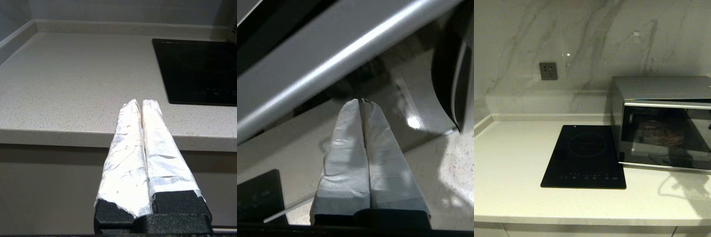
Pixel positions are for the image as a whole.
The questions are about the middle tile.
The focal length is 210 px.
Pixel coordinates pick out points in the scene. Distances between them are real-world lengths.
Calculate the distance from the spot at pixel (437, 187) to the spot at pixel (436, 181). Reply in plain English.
0.9 cm or so.
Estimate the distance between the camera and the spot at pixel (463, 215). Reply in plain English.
Its depth is about 29.1 cm.
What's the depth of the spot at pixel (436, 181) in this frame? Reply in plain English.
It's 31.2 cm away.
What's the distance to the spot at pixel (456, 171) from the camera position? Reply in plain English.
Somewhere near 30.6 cm.
